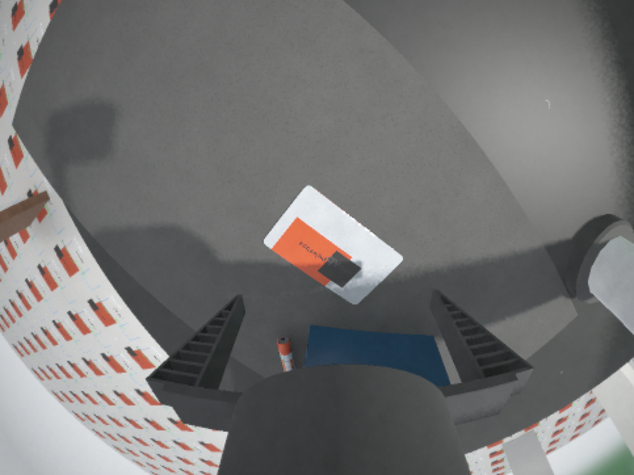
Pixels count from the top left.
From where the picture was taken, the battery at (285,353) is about 23.7 centimeters away.
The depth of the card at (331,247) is 20.2 centimeters.
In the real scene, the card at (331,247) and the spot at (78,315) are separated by 210.5 centimeters, point to point.
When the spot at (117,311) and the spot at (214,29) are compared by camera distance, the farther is the spot at (117,311).
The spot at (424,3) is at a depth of 13.0 centimeters.
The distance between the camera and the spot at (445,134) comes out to 16.4 centimeters.
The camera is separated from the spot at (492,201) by 18.0 centimeters.
